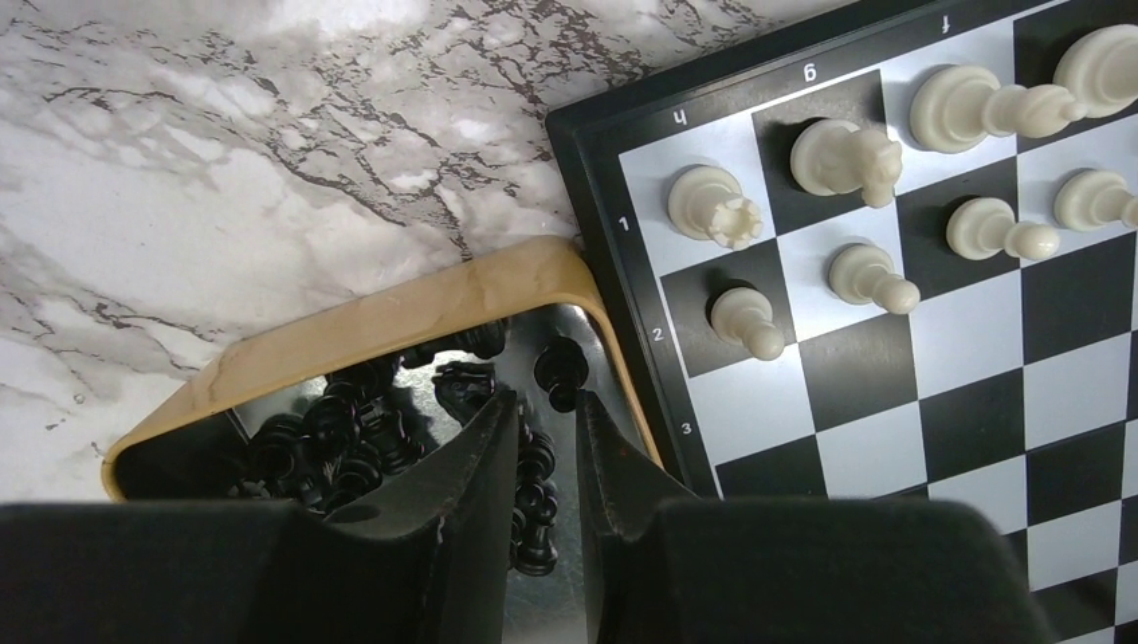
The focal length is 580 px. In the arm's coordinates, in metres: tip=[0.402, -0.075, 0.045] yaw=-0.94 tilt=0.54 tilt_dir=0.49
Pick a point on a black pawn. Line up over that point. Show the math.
Black pawn: pixel (562, 365)
Going straight down, the gripper lands at: (543, 372)
Offset right in the image ≈ 0.006 m
Offset up in the image ≈ 0.002 m
Image right, in the arm's axes = (cos(yaw), sin(yaw)) = (cos(-0.94), sin(-0.94)) = (0.590, -0.808)
Image up, in the arm's axes = (-sin(yaw), cos(yaw)) = (0.808, 0.590)
Move = offset right × image right + offset up × image up = 0.006 × (0.590, -0.808) + 0.002 × (0.808, 0.590) = (0.005, -0.004) m
New position = tip + move = (0.402, -0.075) + (0.005, -0.004) = (0.407, -0.079) m
Distance to move = √(0.005² + (-0.004)²) = 0.006 m
Lined up already (within 0.02 m)? 0.006 < 0.02, so yes
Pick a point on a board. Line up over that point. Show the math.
Board: pixel (961, 401)
Going straight down, the gripper lands at: (543, 372)
Offset right in the image ≈ 0.123 m
Offset up in the image ≈ -0.011 m
Image right, in the arm's axes = (cos(yaw), sin(yaw)) = (cos(-0.94), sin(-0.94)) = (0.590, -0.808)
Image up, in the arm's axes = (-sin(yaw), cos(yaw)) = (0.808, 0.590)
Move = offset right × image right + offset up × image up = 0.123 × (0.590, -0.808) + (-0.011) × (0.808, 0.590) = (0.064, -0.106) m
New position = tip + move = (0.402, -0.075) + (0.064, -0.106) = (0.466, -0.181) m
Distance to move = √(0.064² + (-0.106)²) = 0.124 m
Lined up already (within 0.02 m)? 0.124 ≥ 0.02, so no
